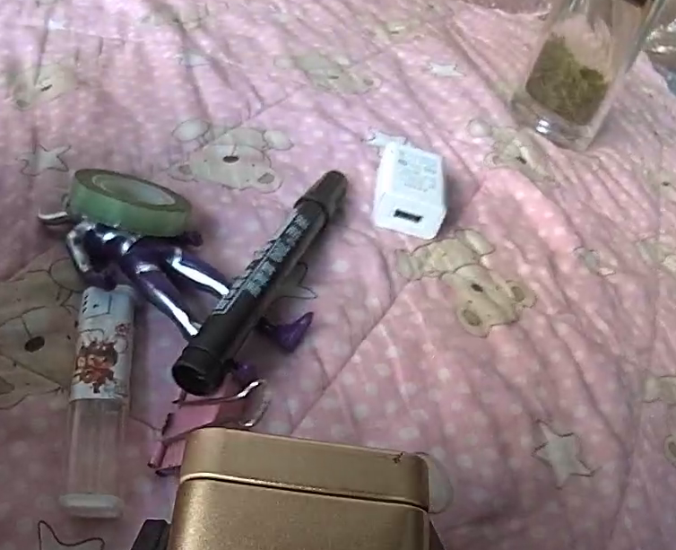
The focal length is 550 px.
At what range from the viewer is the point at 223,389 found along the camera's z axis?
0.158 m

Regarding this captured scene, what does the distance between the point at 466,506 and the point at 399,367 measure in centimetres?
5.5

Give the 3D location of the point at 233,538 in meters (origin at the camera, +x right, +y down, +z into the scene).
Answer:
(-0.017, 0.043, 0.082)

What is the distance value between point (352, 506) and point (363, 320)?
0.118m

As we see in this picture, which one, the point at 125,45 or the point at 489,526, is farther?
the point at 125,45

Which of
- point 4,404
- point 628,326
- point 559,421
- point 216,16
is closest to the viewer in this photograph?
point 4,404

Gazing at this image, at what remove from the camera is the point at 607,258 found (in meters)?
0.284

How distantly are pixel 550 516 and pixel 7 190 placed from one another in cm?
25.3

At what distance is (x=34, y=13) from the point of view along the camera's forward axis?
0.348 metres

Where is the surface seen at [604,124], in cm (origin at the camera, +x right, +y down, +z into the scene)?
(23.0, -13.9, 43.1)

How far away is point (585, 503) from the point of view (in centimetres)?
17.4

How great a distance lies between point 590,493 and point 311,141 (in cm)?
20.8

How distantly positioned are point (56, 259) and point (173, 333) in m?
0.058

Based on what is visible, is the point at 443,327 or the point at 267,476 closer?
the point at 267,476

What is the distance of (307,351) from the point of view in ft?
0.621

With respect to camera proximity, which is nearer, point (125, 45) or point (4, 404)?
point (4, 404)

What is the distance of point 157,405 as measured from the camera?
0.527ft

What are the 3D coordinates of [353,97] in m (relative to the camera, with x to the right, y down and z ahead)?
(0.011, -0.110, 0.331)

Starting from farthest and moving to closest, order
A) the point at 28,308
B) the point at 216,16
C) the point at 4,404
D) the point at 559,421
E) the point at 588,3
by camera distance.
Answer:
1. the point at 216,16
2. the point at 588,3
3. the point at 559,421
4. the point at 28,308
5. the point at 4,404

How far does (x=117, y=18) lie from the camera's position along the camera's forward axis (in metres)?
0.353

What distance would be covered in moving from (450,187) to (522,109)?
0.479 feet

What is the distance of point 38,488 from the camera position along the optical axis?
13.2 cm

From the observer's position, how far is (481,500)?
16.5cm
